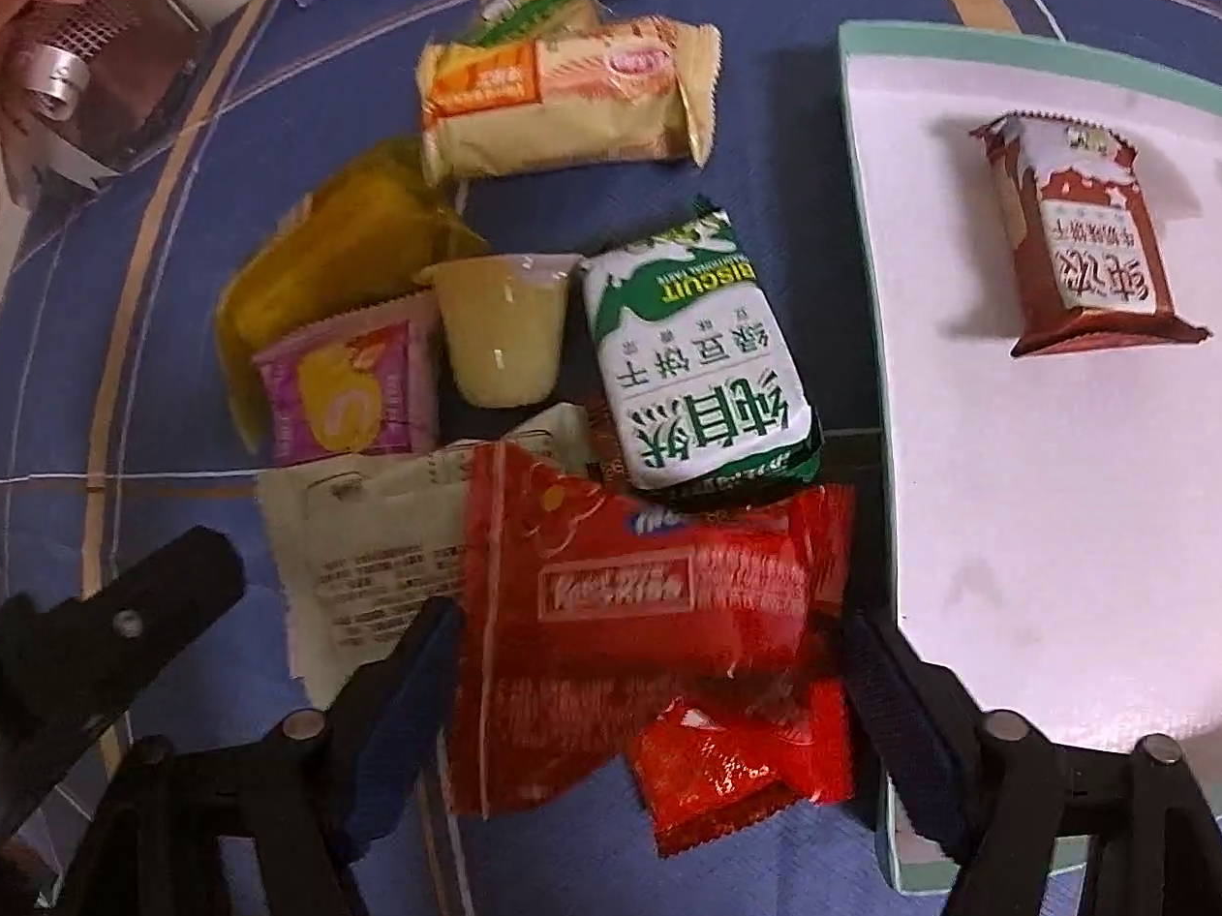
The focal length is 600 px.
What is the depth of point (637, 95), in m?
0.143
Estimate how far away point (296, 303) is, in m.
0.155
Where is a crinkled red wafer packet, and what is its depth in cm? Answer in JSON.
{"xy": [639, 613], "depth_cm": 9.7}
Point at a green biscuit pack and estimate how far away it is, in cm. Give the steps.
Pixel: (697, 381)
Opposite edges: (608, 409), (782, 334)
Span in the image = sqrt((782 - 608)**2 + (409 - 334)**2) = 189 px
Real span ~ 4.2 cm
Depth = focal length * real span / span in the image = 600 * 4.2 / 189 = 13.3 cm
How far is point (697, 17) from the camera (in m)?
0.187
